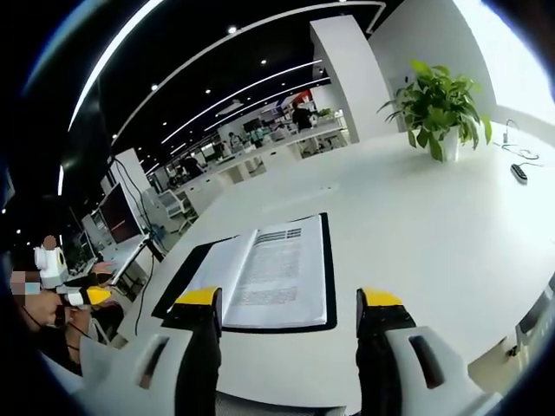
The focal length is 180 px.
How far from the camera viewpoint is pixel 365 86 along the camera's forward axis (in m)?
2.039

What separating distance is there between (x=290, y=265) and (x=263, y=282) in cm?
6.3

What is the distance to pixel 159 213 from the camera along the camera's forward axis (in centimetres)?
307.6

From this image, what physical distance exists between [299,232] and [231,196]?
0.693m

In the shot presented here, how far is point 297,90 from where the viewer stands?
18.393ft

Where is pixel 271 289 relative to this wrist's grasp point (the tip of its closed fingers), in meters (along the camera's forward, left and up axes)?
(0.183, 0.027, -0.078)

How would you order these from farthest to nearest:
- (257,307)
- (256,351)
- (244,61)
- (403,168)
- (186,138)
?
(186,138)
(244,61)
(403,168)
(257,307)
(256,351)

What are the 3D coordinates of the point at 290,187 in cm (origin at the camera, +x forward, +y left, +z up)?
(77.3, -2.2, 10.3)

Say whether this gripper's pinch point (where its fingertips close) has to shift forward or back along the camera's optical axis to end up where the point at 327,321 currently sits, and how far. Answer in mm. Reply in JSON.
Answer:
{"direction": "forward", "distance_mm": 97}

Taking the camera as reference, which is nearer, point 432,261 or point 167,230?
point 432,261

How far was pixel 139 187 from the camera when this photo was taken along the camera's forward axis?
3.388m

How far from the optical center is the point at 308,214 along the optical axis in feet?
1.686

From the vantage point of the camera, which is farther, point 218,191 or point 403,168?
point 218,191

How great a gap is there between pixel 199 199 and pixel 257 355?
9.654 ft

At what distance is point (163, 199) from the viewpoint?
2.924 meters

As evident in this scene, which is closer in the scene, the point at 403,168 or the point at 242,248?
the point at 242,248

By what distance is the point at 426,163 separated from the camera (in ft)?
1.621

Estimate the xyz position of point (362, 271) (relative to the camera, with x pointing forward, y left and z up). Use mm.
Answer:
(277, -129, -100)

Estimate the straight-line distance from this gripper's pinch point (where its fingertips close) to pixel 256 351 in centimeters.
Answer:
17.9

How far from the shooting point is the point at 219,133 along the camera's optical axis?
546.3 centimetres

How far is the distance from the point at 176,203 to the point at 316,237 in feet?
10.634

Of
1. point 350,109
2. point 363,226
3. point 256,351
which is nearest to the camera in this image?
point 256,351

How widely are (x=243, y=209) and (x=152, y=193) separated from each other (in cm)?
346.2

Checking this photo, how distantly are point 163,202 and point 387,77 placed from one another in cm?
489.2

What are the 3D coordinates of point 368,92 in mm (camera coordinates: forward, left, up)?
(2082, -1230, 1771)

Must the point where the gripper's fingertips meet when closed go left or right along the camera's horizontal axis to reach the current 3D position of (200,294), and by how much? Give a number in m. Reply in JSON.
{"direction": "left", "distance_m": 0.072}

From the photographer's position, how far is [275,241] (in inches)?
17.34
